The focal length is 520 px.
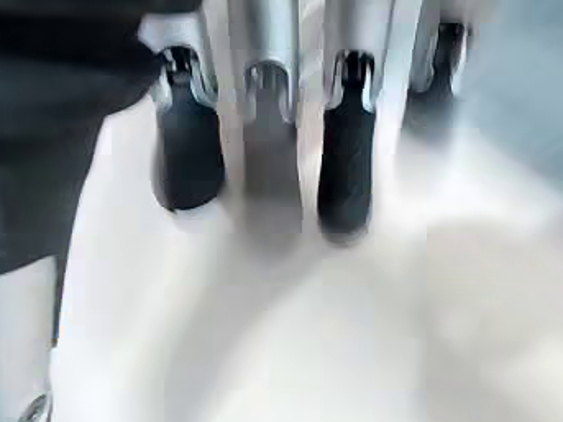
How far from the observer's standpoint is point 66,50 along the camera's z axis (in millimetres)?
50

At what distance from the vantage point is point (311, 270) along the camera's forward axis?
15.2cm

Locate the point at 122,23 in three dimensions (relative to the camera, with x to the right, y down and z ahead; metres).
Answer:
(-0.018, -0.021, 0.055)

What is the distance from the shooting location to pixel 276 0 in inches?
4.40

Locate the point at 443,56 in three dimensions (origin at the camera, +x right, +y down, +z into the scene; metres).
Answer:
(0.041, -0.040, 0.133)

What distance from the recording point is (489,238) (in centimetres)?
15.1

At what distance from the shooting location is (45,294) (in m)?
0.067

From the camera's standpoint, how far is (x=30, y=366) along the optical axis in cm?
7.1

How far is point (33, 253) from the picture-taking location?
6.0cm

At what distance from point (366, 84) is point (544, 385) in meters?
0.089

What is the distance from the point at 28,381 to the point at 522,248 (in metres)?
0.129

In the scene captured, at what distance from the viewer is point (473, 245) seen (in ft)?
0.495

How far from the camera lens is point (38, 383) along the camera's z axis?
2.95 inches

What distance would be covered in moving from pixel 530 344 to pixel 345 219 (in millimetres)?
61

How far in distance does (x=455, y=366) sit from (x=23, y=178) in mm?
124

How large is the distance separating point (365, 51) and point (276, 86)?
0.023m

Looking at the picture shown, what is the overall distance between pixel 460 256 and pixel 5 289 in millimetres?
122

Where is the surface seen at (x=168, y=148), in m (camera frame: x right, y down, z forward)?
(-0.029, -0.016, 0.128)
